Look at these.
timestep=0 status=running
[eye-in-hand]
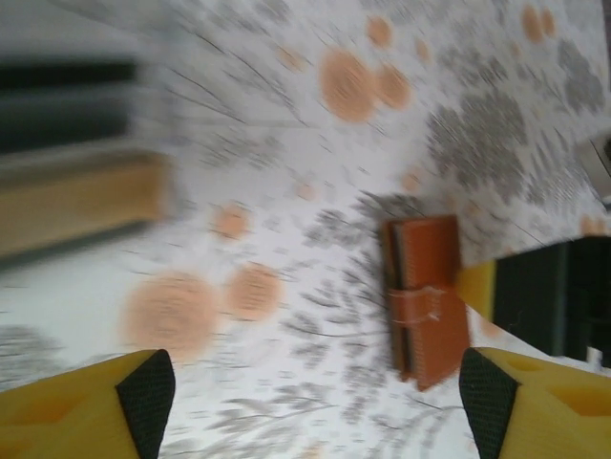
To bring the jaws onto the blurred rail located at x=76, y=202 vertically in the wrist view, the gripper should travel 2.7 cm up.
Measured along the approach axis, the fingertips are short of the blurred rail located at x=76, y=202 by 4.4 cm.
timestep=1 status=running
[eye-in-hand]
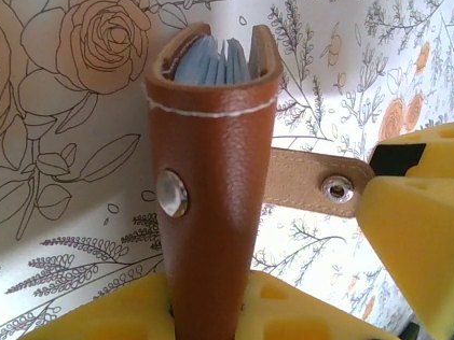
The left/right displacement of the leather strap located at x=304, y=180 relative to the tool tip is 2.9 cm to the right.
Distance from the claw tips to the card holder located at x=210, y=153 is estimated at 5.2 cm.
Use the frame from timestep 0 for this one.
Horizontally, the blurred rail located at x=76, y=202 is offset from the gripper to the left.
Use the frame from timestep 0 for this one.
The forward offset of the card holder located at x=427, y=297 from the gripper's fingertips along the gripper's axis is 12.1 cm.
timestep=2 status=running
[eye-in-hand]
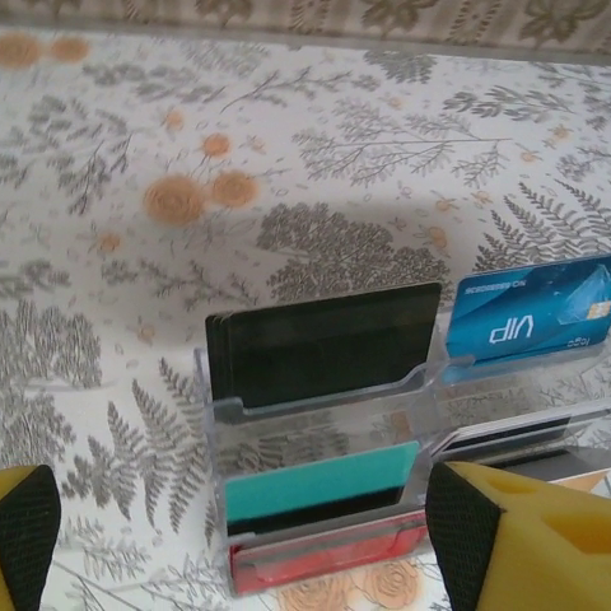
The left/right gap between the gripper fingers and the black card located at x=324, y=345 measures 3.3 cm to the right.
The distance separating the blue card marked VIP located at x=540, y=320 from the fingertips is 18.4 cm.
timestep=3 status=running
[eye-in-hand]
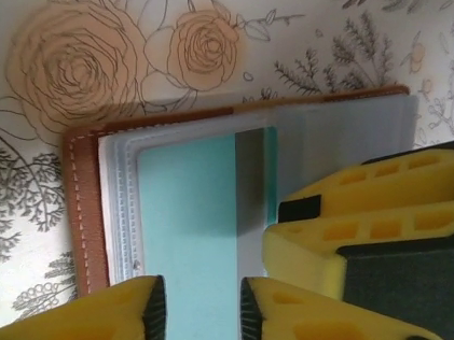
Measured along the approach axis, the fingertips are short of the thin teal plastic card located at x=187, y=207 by 4.3 cm.
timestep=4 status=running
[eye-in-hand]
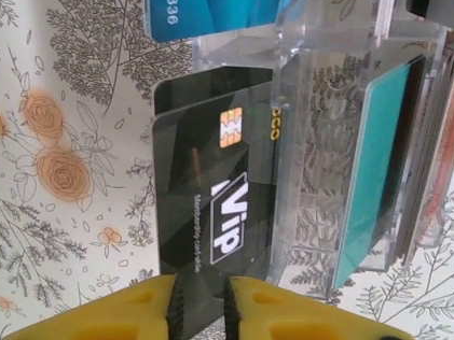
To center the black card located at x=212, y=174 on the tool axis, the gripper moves 0.3 cm to the right and 1.0 cm up.
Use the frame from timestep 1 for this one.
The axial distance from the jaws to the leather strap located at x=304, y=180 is 3.4 cm.
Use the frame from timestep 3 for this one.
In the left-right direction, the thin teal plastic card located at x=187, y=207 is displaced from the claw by 0.5 cm to the left.
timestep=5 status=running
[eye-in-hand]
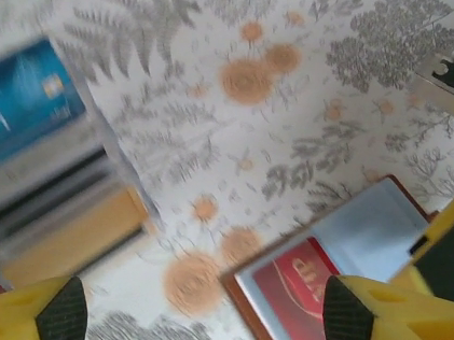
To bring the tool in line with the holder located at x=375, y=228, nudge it right.
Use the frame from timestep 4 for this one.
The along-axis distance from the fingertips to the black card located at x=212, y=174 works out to 3.6 cm.
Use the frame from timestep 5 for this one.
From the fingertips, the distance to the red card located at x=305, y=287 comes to 21.0 cm.
